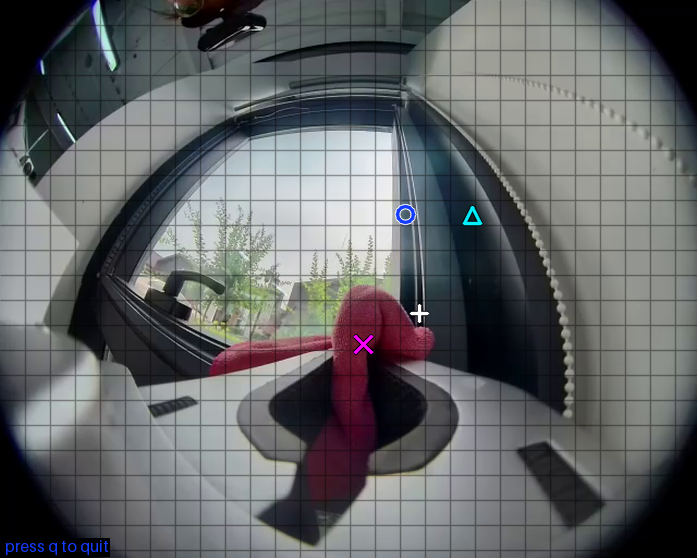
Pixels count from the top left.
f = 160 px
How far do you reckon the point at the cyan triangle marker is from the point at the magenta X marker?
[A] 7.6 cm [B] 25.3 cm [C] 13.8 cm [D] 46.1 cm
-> C
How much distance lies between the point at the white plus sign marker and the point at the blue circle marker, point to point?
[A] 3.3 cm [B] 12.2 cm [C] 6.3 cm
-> B
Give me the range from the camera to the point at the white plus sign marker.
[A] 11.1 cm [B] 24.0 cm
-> A
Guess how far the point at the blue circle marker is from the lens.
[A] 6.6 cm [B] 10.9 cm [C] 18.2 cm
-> C
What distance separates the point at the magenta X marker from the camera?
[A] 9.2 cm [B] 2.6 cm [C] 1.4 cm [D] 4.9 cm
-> A
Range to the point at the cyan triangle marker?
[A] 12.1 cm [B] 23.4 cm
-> A
